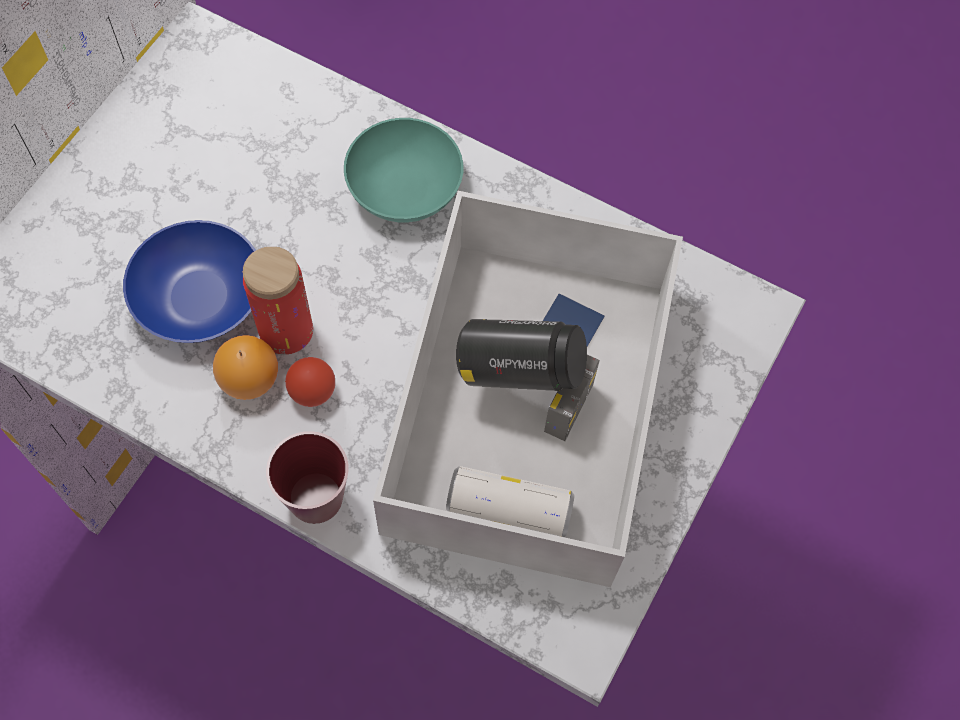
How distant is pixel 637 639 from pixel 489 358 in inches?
39.80

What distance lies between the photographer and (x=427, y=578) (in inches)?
53.95

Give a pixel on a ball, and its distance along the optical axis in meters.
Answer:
(310, 381), 1.405 meters

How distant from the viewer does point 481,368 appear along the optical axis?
1365 millimetres

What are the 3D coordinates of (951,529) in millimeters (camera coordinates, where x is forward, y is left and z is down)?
(2300, -860, 309)

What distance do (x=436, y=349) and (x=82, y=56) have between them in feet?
1.847

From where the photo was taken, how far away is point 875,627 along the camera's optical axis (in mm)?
2221

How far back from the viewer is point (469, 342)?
1369 millimetres

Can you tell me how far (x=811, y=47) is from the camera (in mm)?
2753

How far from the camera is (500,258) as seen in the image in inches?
60.45

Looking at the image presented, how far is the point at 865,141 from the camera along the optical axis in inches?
104.44

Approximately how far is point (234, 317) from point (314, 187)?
20.7cm

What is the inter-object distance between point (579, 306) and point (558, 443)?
0.177 m

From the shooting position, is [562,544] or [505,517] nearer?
[562,544]

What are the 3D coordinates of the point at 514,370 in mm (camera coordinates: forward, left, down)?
(1350, -37, 11)

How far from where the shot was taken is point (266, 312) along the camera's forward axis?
1375 mm

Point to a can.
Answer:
(510, 501)

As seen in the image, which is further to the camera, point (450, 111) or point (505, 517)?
point (450, 111)

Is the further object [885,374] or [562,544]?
[885,374]
